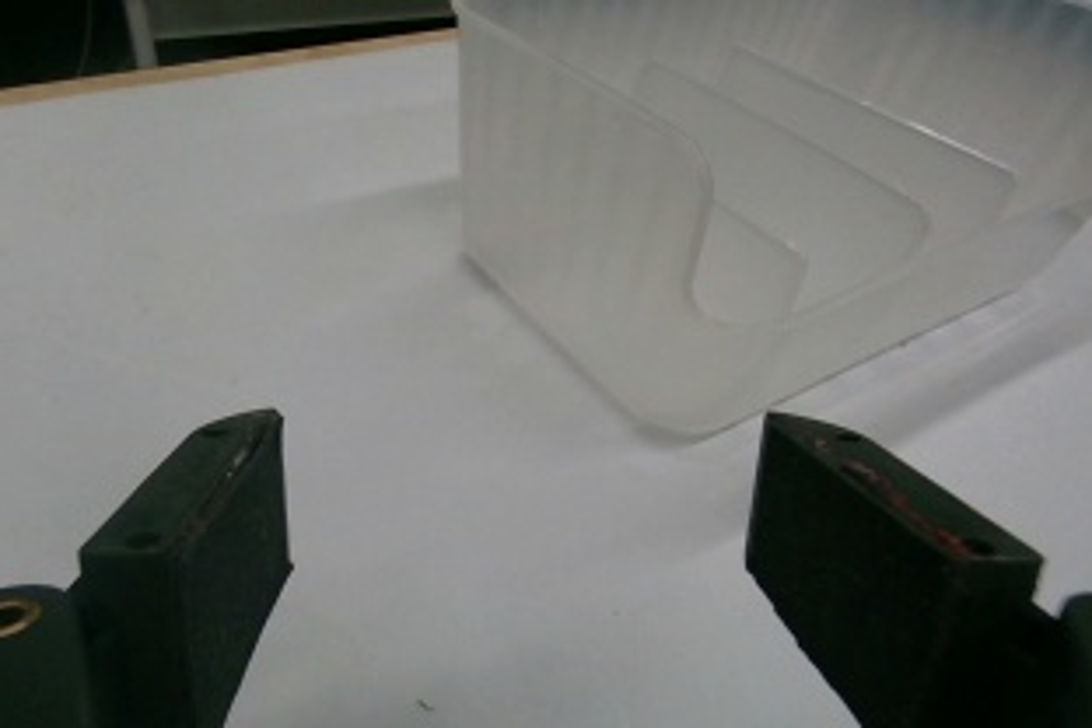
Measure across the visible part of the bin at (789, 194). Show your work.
Real size ≈ 22.6 cm
Opposite edges: (463, 218), (1086, 218)
Size in pixels = 1086 - 463 = 623 px
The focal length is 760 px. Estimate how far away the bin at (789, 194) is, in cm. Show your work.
Depth = focal length · real size / size in pixels = 760 · 22.6 / 623 = 27.6 cm
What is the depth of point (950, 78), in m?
0.32
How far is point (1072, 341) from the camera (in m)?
0.29
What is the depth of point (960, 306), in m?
0.28
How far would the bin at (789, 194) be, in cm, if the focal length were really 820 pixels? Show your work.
Depth = focal length · real size / size in pixels = 820 · 22.6 / 623 = 29.7 cm
